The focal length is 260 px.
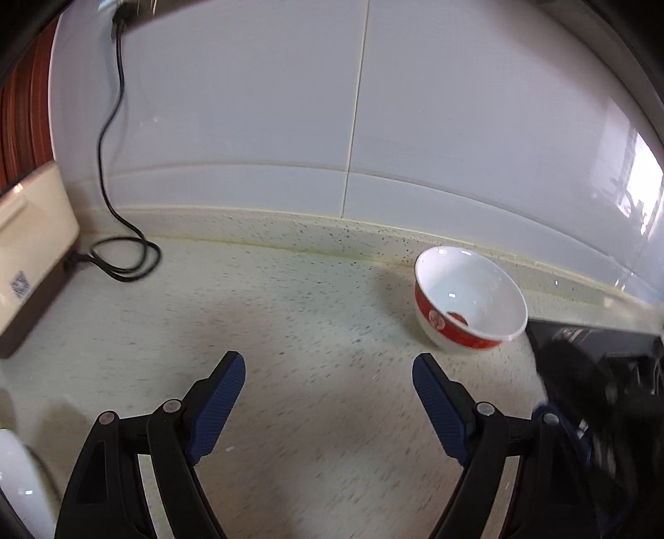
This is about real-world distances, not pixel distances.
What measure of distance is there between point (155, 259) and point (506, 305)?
0.368 meters

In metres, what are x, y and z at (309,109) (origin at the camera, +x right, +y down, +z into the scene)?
(-0.017, -0.159, 0.191)

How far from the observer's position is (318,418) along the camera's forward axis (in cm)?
15.2

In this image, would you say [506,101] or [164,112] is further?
[164,112]

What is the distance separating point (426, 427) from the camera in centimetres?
14.9

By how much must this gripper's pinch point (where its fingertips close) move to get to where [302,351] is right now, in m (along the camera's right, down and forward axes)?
(-0.019, 0.016, 0.058)

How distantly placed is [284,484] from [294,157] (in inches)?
10.43

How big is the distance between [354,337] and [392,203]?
13.9 cm

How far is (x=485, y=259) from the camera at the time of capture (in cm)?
20.3

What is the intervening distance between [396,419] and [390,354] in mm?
55

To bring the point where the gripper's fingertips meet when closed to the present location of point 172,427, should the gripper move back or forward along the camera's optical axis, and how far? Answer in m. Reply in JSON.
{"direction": "back", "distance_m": 0.072}

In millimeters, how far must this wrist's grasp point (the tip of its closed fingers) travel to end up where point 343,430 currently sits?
63

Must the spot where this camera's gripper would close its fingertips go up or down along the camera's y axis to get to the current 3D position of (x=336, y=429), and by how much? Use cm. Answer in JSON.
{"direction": "down", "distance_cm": 5.9}

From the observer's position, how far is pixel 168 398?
14.4 cm

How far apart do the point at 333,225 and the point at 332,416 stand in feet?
0.600

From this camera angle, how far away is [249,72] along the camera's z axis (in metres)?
0.167

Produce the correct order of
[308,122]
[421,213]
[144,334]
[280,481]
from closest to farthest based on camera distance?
1. [280,481]
2. [144,334]
3. [308,122]
4. [421,213]

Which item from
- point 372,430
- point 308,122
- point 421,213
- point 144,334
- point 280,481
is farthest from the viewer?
point 421,213

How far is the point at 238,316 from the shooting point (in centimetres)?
20.8

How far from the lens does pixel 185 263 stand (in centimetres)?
25.3

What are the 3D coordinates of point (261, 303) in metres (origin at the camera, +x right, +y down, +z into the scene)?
(-0.059, 0.016, 0.221)

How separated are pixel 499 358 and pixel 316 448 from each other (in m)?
0.179

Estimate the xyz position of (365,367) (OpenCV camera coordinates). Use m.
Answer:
(0.028, 0.062, 0.183)

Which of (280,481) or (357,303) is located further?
(357,303)

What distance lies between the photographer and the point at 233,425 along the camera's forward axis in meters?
0.141

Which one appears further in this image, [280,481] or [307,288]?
[307,288]

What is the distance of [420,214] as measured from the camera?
0.811 feet
